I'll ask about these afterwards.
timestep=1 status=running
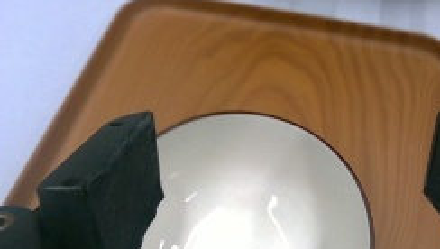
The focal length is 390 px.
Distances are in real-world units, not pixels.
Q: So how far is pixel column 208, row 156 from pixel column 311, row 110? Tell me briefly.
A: Just about 10.6 cm.
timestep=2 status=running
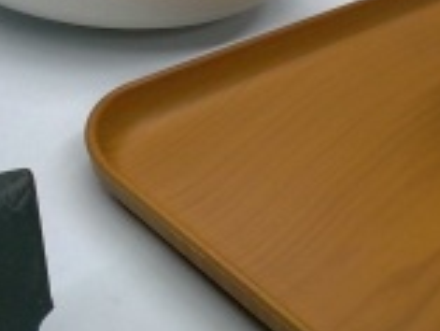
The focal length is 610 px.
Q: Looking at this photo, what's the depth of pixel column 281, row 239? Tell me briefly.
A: Estimated at 16.9 cm.
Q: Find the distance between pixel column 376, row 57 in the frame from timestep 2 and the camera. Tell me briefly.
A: Approximately 26.6 cm.
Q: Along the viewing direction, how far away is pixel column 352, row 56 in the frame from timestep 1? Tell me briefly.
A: Depth: 29.8 cm.
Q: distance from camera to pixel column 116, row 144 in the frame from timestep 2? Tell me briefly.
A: Roughly 19.6 cm.
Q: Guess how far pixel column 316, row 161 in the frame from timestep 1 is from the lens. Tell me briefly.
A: About 18.0 cm from the camera.
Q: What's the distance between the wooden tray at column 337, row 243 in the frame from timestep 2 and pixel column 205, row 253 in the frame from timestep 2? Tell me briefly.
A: Estimated: 4.3 cm.
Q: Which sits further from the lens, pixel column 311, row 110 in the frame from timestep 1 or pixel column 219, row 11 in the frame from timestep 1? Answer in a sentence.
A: Pixel column 219, row 11 in the frame from timestep 1 is the more distant one.
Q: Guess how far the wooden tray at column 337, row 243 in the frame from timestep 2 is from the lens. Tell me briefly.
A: Depth: 17.1 cm.
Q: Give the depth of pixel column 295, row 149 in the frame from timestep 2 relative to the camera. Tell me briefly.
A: 20.5 cm from the camera.
